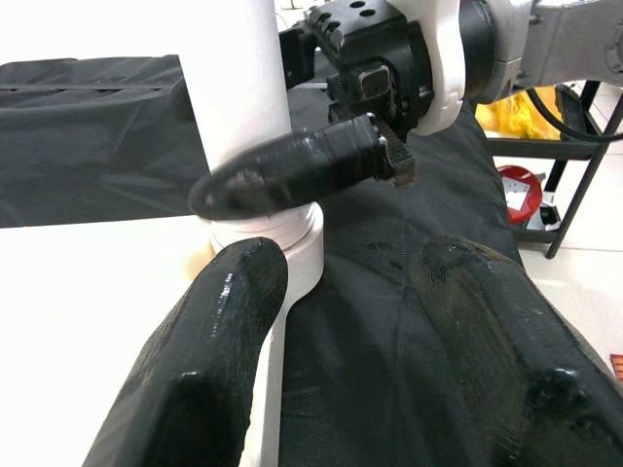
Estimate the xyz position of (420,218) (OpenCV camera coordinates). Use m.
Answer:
(0.064, -0.007, 0.241)

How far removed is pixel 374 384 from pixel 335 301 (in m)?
0.046

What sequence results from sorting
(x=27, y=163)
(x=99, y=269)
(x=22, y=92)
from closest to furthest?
(x=99, y=269), (x=27, y=163), (x=22, y=92)

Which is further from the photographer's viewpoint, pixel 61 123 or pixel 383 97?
pixel 61 123

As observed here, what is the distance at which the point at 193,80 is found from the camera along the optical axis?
14.6cm

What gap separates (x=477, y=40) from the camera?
16.1 centimetres

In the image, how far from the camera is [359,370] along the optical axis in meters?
0.167

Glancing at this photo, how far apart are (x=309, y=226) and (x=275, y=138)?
5.5cm

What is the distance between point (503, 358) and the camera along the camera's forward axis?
0.201ft

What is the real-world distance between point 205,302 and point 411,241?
175 mm

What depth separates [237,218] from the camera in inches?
5.96

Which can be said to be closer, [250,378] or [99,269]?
[250,378]

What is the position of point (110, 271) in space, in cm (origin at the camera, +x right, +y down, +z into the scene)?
(-11.4, 2.3, 21.3)

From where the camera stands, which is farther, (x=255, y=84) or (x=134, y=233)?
(x=134, y=233)

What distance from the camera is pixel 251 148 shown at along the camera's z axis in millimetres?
147

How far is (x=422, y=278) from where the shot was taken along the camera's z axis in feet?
0.307

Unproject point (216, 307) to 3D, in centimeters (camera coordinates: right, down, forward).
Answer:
(-1.7, 1.3, 6.6)

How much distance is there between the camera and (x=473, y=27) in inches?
6.26

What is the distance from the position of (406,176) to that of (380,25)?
6.0 cm

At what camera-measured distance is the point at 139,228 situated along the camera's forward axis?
0.797 feet

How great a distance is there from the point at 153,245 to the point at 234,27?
0.139 m

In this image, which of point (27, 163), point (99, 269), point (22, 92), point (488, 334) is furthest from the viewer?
point (22, 92)
